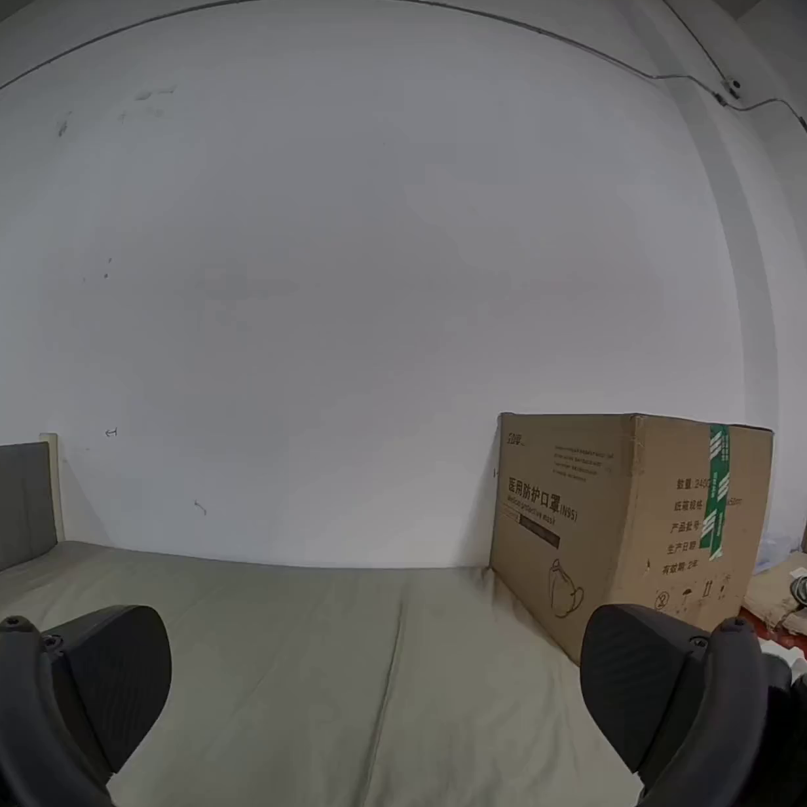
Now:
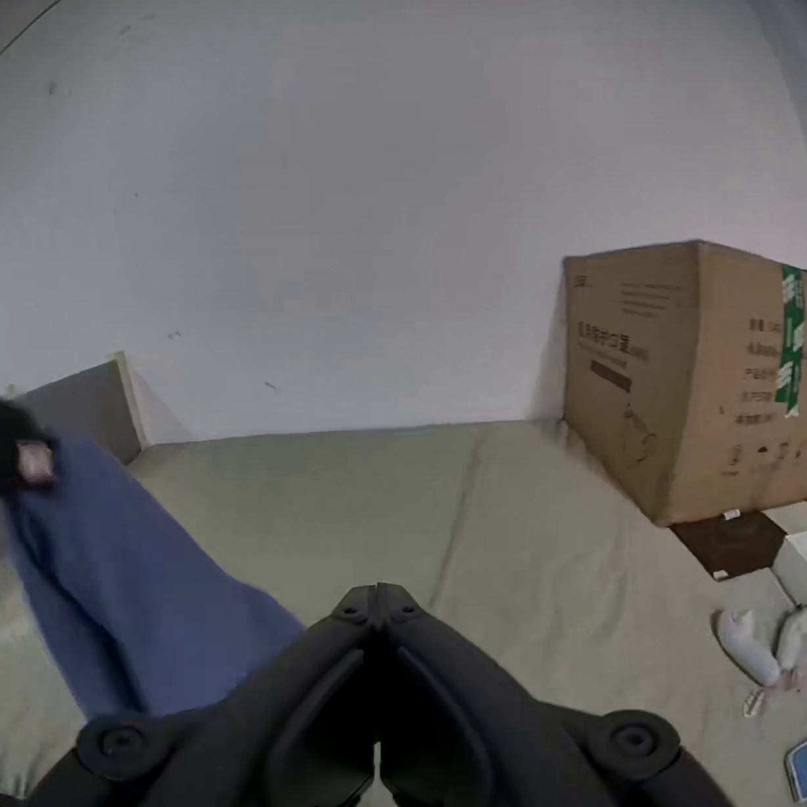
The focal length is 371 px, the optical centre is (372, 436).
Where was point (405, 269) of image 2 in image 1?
[349, 413]
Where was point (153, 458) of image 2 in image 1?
[67, 557]
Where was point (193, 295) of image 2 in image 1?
[137, 397]
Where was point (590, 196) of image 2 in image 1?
[531, 356]
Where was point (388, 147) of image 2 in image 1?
[353, 289]
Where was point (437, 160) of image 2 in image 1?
[396, 310]
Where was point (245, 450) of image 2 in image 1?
[165, 570]
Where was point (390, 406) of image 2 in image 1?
[318, 546]
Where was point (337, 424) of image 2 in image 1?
[262, 557]
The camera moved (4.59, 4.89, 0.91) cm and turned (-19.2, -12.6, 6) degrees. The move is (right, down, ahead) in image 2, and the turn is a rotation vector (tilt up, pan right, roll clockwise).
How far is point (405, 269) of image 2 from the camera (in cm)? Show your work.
In image 1: (349, 413)
Lens distortion: too large to triangulate
Estimated depth ≈ 99.5 cm
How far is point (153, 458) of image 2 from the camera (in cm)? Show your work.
In image 1: (67, 557)
Lens distortion: too large to triangulate
Estimated depth ≈ 114.1 cm
